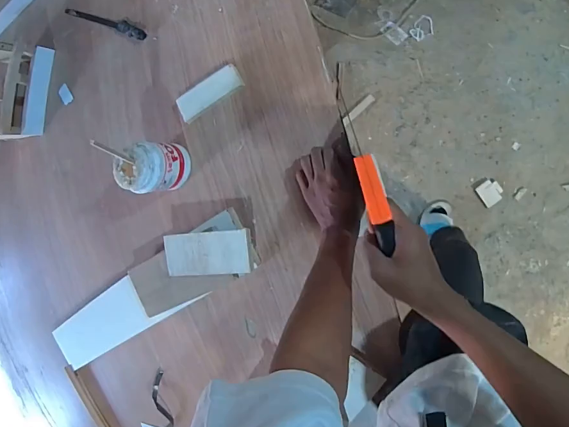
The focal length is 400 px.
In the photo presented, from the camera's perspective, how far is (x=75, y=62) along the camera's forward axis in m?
0.756

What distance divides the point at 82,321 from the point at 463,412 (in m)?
0.782

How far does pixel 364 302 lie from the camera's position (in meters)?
0.620

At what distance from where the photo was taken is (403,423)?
422mm

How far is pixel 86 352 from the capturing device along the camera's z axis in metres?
0.787

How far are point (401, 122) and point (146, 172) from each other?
96.0 centimetres

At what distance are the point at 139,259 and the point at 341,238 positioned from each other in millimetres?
418

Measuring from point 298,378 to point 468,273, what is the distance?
1.879 feet

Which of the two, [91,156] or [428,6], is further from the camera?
[428,6]

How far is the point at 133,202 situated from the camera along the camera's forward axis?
726 millimetres

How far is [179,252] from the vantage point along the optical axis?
2.094ft

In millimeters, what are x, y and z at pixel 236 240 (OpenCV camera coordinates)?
(-76, 41, 612)

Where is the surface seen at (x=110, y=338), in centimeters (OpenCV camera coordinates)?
(-38.3, 24.7, 75.6)

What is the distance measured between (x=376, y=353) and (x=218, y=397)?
0.386m

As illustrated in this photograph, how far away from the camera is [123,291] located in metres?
0.736

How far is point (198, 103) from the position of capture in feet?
2.125

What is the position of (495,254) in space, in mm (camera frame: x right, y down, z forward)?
(730, 134, 1228)

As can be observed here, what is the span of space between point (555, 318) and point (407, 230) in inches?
48.26

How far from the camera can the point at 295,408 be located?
0.270m
